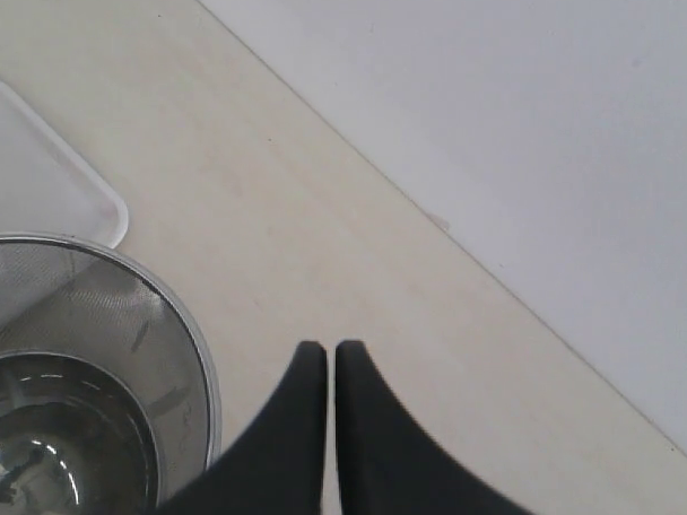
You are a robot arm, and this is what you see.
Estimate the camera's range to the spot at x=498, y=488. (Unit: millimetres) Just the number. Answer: 357
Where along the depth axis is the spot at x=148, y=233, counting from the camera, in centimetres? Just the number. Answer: 39.8
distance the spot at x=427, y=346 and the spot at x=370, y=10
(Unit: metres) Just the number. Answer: 0.233
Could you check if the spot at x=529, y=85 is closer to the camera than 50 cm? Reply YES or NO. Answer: YES
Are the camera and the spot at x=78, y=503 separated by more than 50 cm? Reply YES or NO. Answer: NO
